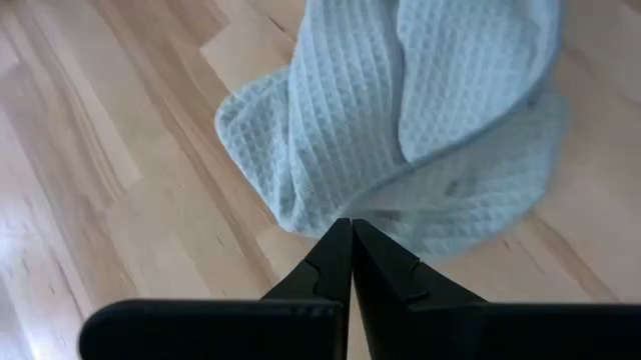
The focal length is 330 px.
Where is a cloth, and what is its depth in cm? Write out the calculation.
Location: (397, 134)
Edges: (216, 130), (563, 130)
Apparent size = 563 - 216 = 347 px
Real size: about 20.3 cm
Distance = focal length * real size / apparent size = 330 * 20.3 / 347 = 19.3 cm
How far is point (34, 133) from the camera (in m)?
0.257
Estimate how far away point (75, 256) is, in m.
0.229
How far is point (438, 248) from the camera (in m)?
0.174
